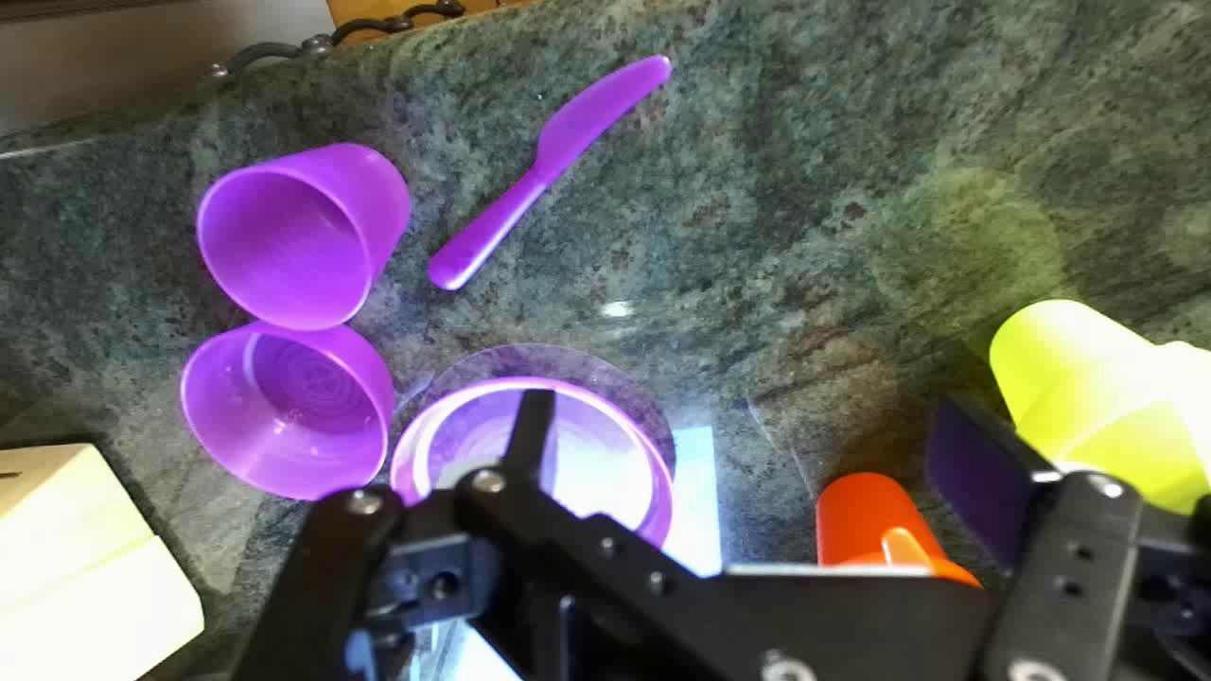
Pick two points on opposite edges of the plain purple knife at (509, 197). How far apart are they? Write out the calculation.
Real size: about 16.6 cm
Endpoints: (430, 277), (650, 56)
Size in the image = sqrt((650 - 430)^2 + (277 - 56)^2) = 312 px
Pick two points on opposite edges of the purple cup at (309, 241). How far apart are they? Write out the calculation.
Real size: about 7.7 cm
Endpoints: (287, 156), (331, 326)
Size in the image = sqrt((331 - 287)^2 + (326 - 156)^2) = 176 px
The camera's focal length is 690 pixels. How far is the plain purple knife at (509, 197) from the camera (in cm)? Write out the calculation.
Depth = focal length * real size / size in the image = 690 * 16.6 / 312 = 36.7 cm
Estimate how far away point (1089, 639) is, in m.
0.07
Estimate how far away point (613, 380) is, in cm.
42.2
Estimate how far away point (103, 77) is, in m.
0.74
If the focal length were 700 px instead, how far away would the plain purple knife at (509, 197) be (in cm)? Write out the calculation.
Depth = focal length * real size / size in the image = 700 * 16.6 / 312 = 37.2 cm
